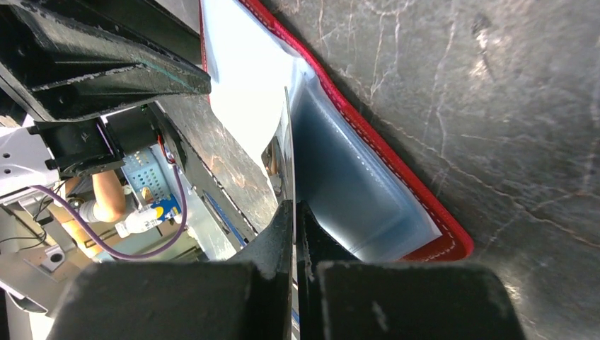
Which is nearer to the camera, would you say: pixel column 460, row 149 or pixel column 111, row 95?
pixel column 460, row 149

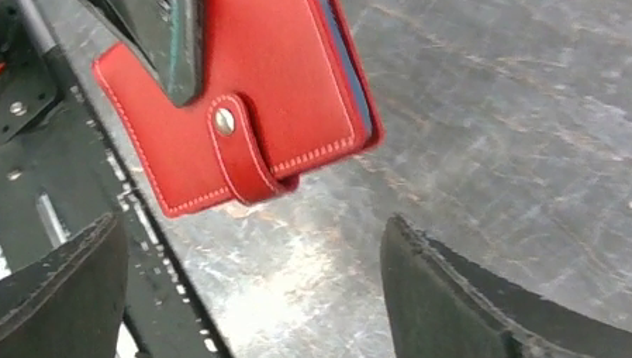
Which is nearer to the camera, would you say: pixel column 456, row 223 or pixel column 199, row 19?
pixel column 199, row 19

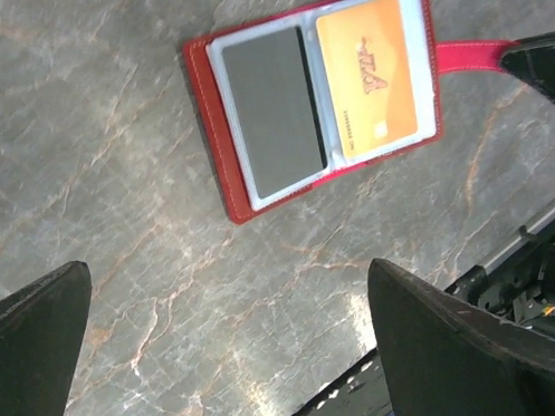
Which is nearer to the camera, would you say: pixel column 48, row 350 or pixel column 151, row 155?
pixel column 48, row 350

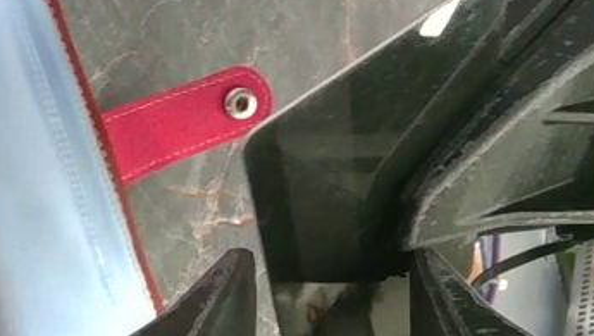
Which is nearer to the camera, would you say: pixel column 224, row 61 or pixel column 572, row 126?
pixel column 572, row 126

